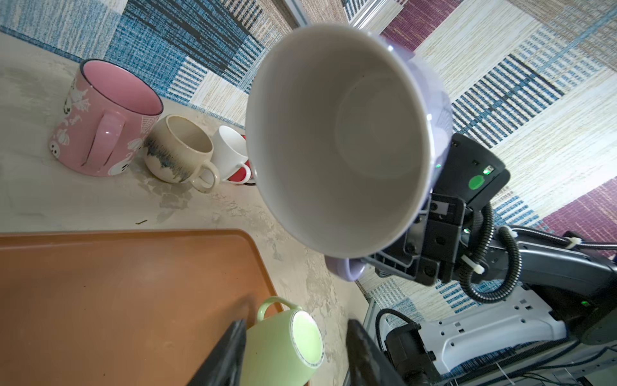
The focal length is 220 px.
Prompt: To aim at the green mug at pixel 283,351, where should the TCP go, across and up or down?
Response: Correction is 11 millimetres to the left and 165 millimetres down.

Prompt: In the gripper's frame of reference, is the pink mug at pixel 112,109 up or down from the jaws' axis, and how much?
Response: Roughly 51 millimetres up.

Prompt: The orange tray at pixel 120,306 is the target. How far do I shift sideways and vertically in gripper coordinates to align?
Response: Aligning the claw with the orange tray at pixel 120,306 in the gripper's frame takes 183 millimetres to the left and 121 millimetres down.

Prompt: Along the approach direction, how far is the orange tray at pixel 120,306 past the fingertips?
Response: 92 millimetres more.

